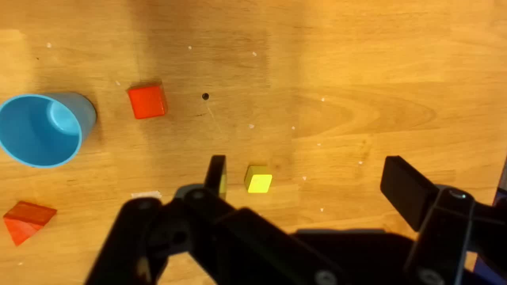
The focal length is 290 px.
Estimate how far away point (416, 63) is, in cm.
44.0
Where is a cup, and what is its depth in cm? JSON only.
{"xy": [48, 120], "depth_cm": 37.6}
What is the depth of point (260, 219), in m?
0.092
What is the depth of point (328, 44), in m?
0.410
